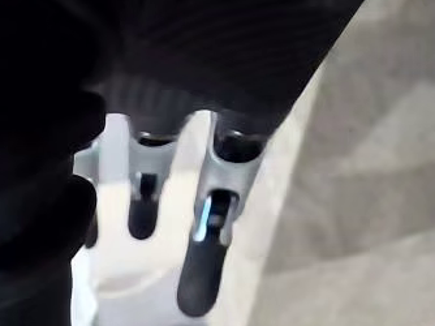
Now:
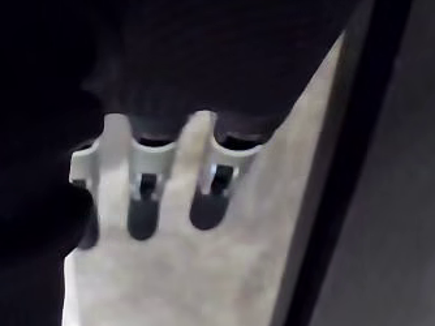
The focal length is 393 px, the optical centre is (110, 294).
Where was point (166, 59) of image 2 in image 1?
on the gripper
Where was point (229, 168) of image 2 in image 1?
on the gripper
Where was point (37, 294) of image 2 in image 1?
on the gripper
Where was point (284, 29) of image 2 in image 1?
on the gripper
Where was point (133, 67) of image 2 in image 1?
on the gripper
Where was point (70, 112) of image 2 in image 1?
on the gripper
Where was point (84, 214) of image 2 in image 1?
on the gripper
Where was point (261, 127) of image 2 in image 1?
on the gripper
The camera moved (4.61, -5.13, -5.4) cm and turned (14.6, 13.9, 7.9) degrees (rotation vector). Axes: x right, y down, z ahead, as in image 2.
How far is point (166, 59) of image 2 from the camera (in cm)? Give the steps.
Same point in image 1: it moves with the camera, so can't triangulate
Depth by eye: about 6.6 cm
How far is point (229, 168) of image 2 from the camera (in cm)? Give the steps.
Same point in image 1: it moves with the camera, so can't triangulate
Depth by eye: about 13.7 cm
